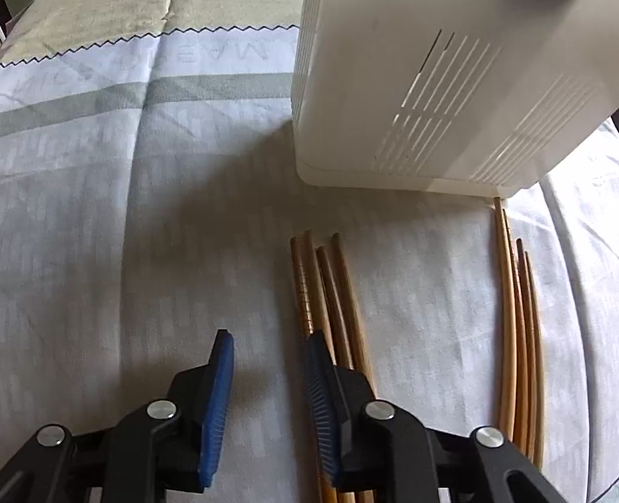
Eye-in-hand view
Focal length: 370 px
From the camera's viewpoint, the closer of pixel <351, 426> and pixel <84, 275> is pixel <351, 426>.
Depth-wise, pixel <245, 140> exceeds pixel <308, 117> by 4.6 cm.
The distance from pixel <84, 275> to pixel <371, 141> is 13.2 cm.
Measured from the camera, pixel <371, 141> is 13.7 cm away.
Pixel <275, 232> is farther from the camera than pixel <246, 380> by 2.5 cm.
In the real scene, pixel <275, 232> and pixel <246, 380> are separated by 6.4 cm, point to point.
